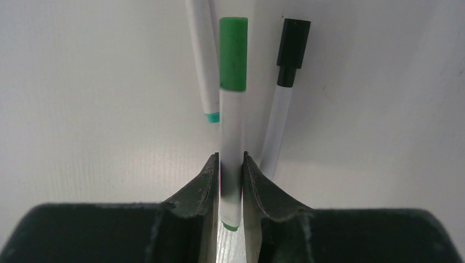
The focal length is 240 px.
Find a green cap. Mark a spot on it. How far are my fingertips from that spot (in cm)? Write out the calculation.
Where the fingertips would meet: pixel (231, 158), depth ≈ 14.9 cm
Green cap: pixel (233, 24), depth ≈ 10.8 cm
Ahead = object depth - fingertip depth = 10.8 - 14.9 = -4.1 cm
Right of the fingertips ≈ 0.1 cm
Down from the fingertips ≈ -6.6 cm
Total distance = sqrt(ahead^2 + right^2 + down^2) = sqrt((-4.1)^2 + 0.1^2 + (-6.6)^2) = 7.8 cm
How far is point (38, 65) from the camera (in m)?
0.168
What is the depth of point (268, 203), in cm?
7.5
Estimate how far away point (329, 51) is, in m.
0.126
